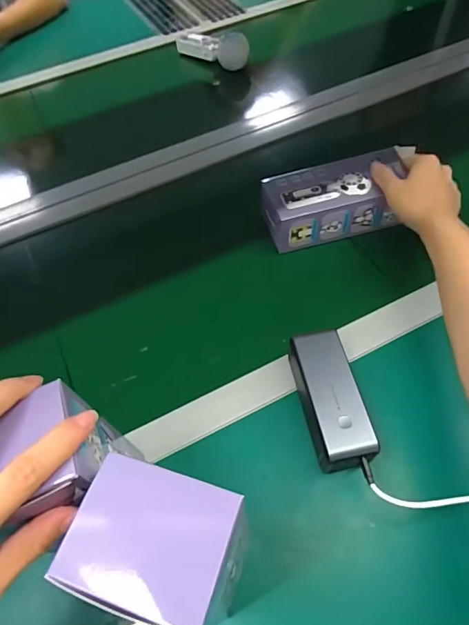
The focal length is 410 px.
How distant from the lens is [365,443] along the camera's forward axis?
362mm

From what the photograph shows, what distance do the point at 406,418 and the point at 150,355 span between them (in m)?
0.302

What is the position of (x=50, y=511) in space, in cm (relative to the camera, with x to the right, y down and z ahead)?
(-10.6, 11.4, 23.6)

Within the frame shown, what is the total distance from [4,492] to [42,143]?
150.4 cm

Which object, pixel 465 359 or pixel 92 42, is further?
pixel 92 42

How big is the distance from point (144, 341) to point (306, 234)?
0.808 ft

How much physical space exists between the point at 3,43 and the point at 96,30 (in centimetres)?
21.7

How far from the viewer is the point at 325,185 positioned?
530 millimetres

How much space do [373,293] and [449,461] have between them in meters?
0.212

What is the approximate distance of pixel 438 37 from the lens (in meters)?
1.247

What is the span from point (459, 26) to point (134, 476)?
1582 mm

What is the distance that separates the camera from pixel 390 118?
1.483 metres

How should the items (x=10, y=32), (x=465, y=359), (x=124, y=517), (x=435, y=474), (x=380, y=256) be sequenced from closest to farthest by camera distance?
(x=124, y=517) < (x=465, y=359) < (x=435, y=474) < (x=380, y=256) < (x=10, y=32)

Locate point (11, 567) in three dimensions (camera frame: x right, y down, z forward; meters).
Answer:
(-0.119, 0.136, 0.220)

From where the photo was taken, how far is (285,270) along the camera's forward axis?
570 mm

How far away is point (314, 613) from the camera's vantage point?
35.7 cm

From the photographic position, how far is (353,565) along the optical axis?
1.229 feet

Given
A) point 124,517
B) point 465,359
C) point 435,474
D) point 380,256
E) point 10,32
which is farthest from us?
point 10,32

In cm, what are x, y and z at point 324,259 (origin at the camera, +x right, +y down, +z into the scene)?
(12.4, -7.3, 56.7)

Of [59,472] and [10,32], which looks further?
[10,32]

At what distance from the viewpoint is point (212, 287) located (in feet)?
1.779

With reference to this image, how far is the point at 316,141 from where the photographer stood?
145.9 centimetres
